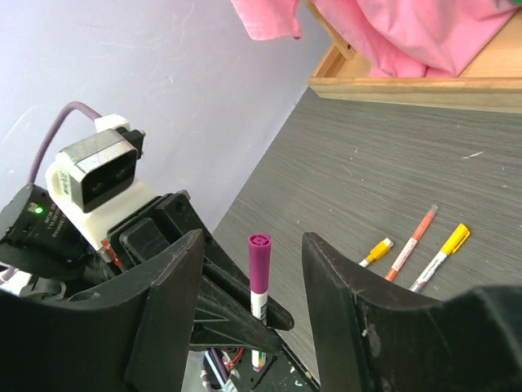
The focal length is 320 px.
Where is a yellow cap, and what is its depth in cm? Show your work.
Position in the image: (461, 233)
Opposite edges: (446, 254), (466, 227)
Size in the image = sqrt((466 - 446)^2 + (254 - 227)^2) = 34 px
Actual size ≈ 4.0 cm
Distance = focal length * actual size / size in the image = 320 * 4.0 / 34 = 37.6 cm
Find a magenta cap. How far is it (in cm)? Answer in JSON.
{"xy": [259, 242], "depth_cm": 15.9}
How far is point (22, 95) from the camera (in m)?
0.562
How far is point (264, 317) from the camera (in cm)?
20.4
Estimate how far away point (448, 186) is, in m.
0.430
